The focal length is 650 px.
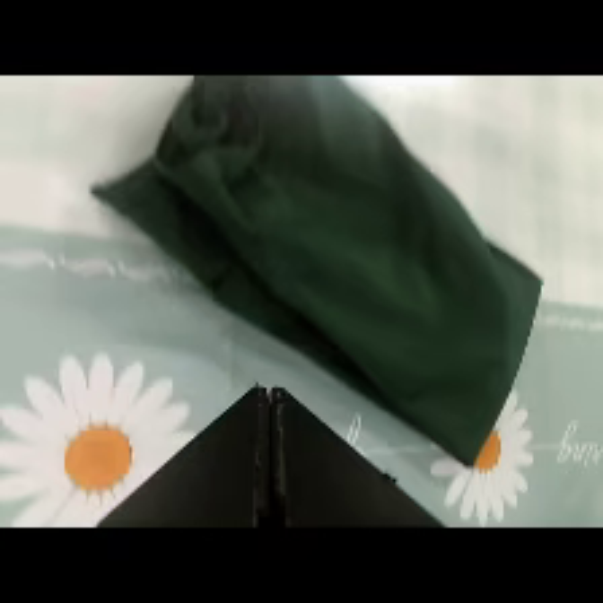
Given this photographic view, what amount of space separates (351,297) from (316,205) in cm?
6.8

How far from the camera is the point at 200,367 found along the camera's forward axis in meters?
0.403

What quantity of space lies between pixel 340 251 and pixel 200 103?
0.135 metres

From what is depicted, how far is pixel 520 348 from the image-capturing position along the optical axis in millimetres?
543

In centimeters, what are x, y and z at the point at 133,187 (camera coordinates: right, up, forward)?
(-9.0, 7.6, 39.5)

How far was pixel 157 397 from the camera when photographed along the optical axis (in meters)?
0.386

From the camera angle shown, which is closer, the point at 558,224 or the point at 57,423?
the point at 57,423

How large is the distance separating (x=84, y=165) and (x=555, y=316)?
1.415ft

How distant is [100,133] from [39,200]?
0.059 m

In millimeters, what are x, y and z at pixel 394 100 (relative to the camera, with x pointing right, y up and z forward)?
(91, 169, 518)

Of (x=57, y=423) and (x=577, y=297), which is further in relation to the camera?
(x=577, y=297)

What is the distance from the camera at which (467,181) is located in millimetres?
551

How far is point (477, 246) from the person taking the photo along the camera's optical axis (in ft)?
1.681

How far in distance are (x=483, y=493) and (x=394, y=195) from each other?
0.248m

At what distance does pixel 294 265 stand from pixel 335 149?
93 mm

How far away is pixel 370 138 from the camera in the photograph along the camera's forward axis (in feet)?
1.576

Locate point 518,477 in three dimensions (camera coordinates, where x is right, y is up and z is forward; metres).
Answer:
(0.198, -0.139, 0.541)

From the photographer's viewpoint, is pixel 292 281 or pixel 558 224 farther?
pixel 558 224

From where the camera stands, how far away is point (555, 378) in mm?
581

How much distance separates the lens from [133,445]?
0.373m

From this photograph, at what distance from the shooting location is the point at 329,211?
0.454 m
